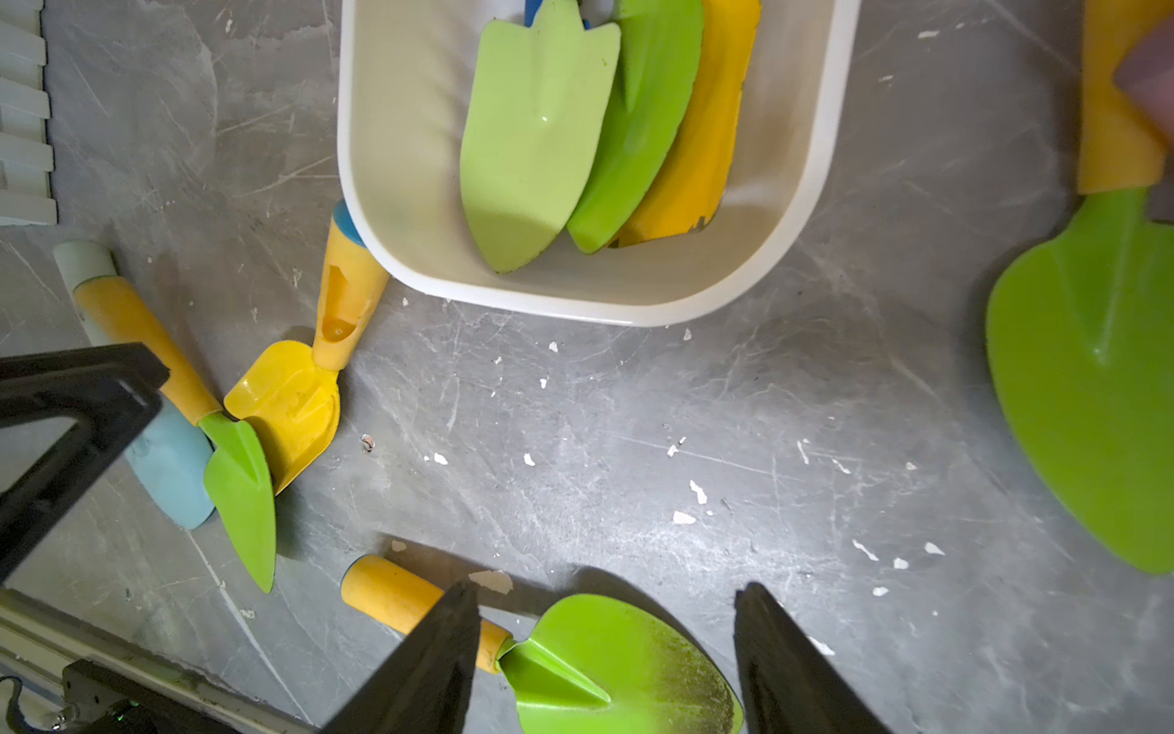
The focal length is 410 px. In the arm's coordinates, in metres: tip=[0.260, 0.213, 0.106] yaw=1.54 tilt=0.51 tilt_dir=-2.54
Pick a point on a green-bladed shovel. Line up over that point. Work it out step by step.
Green-bladed shovel: at (609, 661)
Spot straight below the gripper: (663, 473)
Gap right in the picture ≈ -0.020 m
Gap up in the picture ≈ -0.078 m
Picture right, in the arm's axes = (cos(yaw), sin(yaw)) = (cos(1.54), sin(1.54)) = (0.031, 1.000)
Picture up, in the arm's axes = (-sin(yaw), cos(yaw)) = (-1.000, 0.031)
Move = gap right · picture right + gap up · picture up = -0.020 · (0.031, 1.000) + (-0.078) · (-1.000, 0.031) = (0.077, -0.022) m
New position = tip + move = (0.260, 0.213) + (0.077, -0.022) = (0.337, 0.191) m
Length of the move = √(0.077² + (-0.022)²) = 0.080 m
Lined up before moving (within 0.02 m)? 0.080 ≥ 0.02, so no
